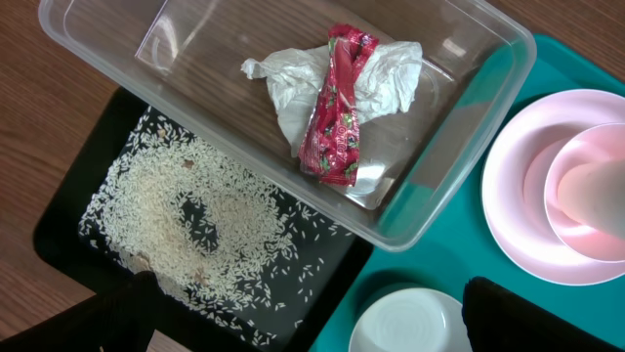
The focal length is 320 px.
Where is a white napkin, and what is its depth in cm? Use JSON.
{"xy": [294, 68], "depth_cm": 26.0}
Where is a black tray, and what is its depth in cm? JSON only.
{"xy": [63, 252], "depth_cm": 31.3}
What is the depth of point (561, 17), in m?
0.316
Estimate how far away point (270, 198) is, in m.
0.320
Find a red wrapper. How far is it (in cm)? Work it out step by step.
Pixel: (328, 154)
Opposite edges: (324, 182), (350, 25)
Apparent size = √((350 − 324)² + (182 − 25)²) = 159 px
Real size ≈ 13.4 cm
Depth = focal length × real size ÷ apparent size = 320 × 13.4 ÷ 159 = 27.0 cm
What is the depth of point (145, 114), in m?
0.311
